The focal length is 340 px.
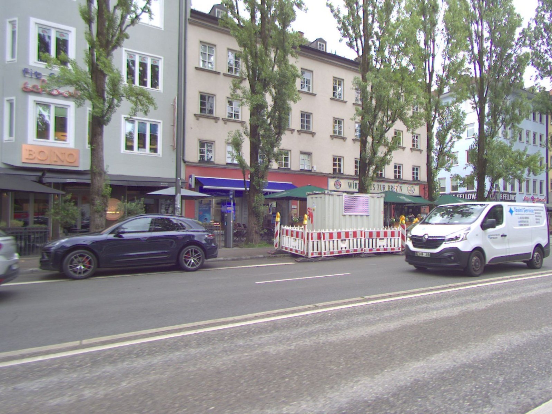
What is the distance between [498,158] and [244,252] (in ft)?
88.1

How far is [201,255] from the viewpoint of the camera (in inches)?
402

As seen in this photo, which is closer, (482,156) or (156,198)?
(156,198)

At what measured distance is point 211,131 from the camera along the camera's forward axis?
22.6m

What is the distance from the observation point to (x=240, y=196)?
2349cm

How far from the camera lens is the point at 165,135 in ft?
69.2

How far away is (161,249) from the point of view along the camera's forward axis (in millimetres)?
9643

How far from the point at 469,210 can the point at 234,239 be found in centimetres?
1147

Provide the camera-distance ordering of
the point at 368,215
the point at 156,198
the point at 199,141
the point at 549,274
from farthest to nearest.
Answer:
the point at 199,141
the point at 156,198
the point at 368,215
the point at 549,274

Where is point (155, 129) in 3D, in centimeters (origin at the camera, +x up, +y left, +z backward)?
(450, 729, -2096)

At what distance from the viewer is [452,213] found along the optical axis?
11.0m

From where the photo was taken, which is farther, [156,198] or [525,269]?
[156,198]

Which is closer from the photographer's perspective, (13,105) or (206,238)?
(206,238)

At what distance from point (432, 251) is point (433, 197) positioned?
1610cm

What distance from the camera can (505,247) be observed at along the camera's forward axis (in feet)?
30.2

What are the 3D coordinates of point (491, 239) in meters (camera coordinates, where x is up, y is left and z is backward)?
(-0.84, -5.80, -8.90)

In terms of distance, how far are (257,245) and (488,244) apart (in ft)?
31.6

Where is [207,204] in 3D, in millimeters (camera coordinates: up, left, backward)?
(166, 4510, -22532)

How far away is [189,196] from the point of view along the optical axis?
18512 mm

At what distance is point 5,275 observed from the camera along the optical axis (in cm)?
609

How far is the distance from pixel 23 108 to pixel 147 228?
41.9 feet

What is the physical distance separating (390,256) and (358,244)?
1347 mm

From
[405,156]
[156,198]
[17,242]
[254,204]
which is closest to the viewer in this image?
[17,242]
